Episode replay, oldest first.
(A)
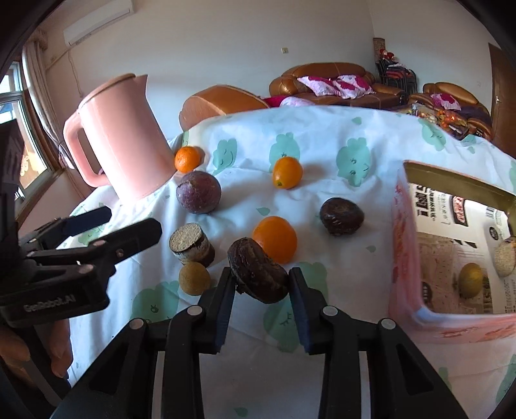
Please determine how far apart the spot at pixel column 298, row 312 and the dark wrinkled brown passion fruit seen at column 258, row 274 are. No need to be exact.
3 cm
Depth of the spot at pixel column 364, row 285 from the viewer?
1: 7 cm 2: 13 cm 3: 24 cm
2
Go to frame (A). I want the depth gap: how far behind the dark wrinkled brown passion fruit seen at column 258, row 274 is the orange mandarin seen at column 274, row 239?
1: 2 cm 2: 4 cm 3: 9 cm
2
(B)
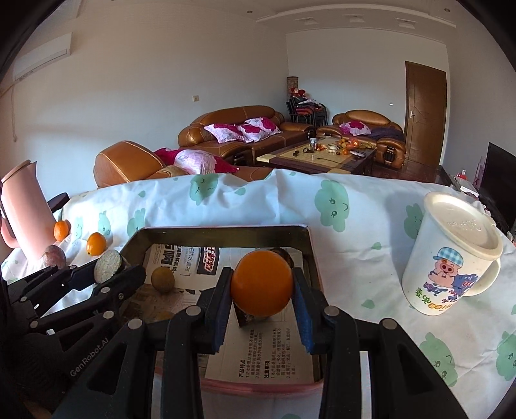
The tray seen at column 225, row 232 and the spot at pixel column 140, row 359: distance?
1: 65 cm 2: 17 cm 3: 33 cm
2
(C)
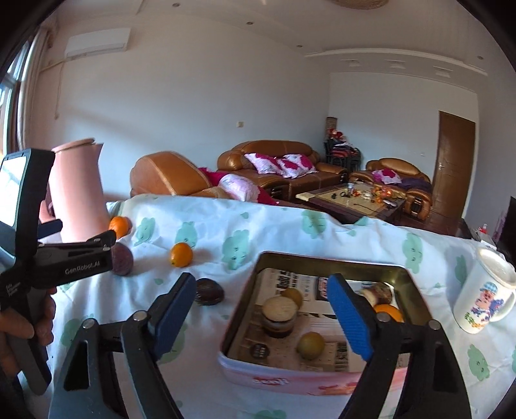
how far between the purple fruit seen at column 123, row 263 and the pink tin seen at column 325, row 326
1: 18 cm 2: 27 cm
2
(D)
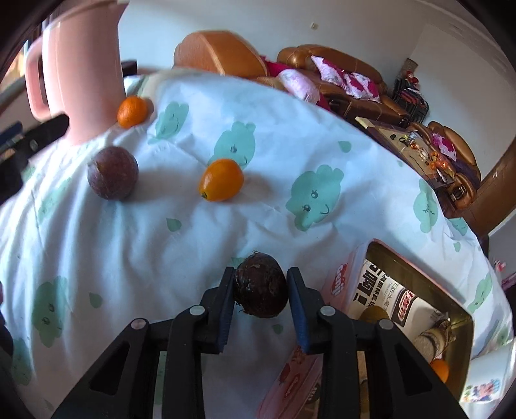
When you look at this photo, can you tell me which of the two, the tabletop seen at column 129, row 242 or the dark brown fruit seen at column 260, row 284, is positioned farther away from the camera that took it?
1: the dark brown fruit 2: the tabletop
2
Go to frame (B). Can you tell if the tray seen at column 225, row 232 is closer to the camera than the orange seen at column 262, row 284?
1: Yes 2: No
2
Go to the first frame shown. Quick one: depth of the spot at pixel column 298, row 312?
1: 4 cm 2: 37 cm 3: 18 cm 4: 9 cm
4
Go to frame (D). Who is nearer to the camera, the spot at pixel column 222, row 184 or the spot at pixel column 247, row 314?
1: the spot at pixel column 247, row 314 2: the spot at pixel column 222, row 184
1
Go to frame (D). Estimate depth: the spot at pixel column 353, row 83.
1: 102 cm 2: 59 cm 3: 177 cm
3
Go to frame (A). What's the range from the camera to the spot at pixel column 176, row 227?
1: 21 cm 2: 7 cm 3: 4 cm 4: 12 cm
1
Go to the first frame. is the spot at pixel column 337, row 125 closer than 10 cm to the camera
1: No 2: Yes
1
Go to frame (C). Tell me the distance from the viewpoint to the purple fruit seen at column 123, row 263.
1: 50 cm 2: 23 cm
2
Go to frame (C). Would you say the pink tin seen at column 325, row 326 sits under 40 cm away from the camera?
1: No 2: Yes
2
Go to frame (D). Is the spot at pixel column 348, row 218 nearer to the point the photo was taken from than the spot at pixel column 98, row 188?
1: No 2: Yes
1
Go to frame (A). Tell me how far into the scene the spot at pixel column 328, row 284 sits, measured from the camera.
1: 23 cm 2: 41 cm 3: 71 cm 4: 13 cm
4
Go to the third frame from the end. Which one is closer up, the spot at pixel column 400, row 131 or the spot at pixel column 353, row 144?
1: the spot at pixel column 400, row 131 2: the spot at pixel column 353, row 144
2
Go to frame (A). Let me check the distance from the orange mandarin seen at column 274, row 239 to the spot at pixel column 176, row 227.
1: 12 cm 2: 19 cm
1
